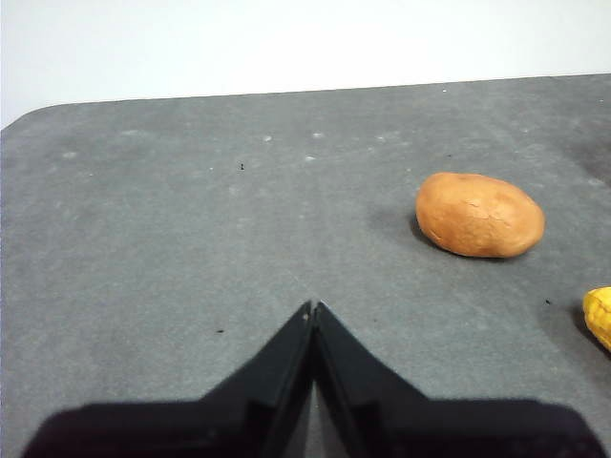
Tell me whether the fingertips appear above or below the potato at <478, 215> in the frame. Below.
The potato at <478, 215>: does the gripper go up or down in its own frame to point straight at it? Down.
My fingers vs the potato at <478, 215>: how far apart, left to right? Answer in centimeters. Right: 11.7 centimeters.
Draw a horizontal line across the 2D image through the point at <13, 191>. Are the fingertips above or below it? Below.
